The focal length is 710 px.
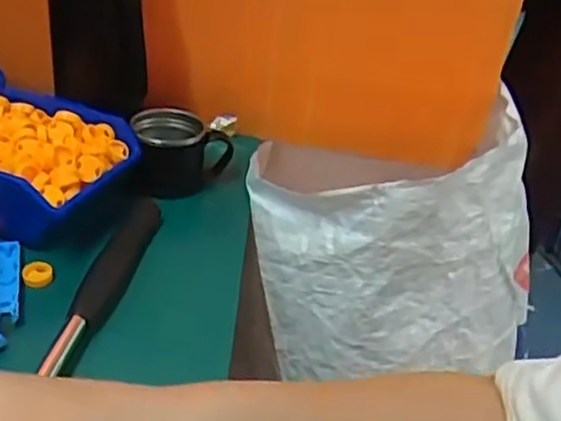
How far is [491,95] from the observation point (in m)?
0.627

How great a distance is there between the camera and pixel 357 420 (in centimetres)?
31.4

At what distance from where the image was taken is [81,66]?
57.0cm

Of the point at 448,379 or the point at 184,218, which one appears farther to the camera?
the point at 184,218

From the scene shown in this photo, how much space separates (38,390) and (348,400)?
146 mm

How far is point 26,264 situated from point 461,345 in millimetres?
346

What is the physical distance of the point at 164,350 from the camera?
1.964 feet

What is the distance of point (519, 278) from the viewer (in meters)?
0.654

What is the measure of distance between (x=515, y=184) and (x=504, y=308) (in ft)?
0.363

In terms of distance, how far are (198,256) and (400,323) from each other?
17.2cm

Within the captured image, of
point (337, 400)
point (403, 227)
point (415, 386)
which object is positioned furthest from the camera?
point (403, 227)

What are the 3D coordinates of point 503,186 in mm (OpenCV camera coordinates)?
(162, -17, 536)

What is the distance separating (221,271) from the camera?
606 millimetres

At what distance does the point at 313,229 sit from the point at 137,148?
14.5cm

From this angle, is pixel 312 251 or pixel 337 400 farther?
pixel 312 251

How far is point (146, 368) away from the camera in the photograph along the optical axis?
595 millimetres

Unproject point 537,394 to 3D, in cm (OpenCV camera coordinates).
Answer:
(11.7, 8.5, 33.7)

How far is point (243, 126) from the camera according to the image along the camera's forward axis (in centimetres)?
65.2

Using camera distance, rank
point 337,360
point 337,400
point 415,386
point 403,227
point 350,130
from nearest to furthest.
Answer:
point 337,400
point 415,386
point 403,227
point 337,360
point 350,130

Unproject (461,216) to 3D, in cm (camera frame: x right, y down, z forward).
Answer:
(12.7, 0.4, 51.6)

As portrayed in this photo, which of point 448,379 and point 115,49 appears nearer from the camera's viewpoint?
point 448,379

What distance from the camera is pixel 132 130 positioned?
0.531 metres

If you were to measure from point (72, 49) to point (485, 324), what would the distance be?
40.0 cm
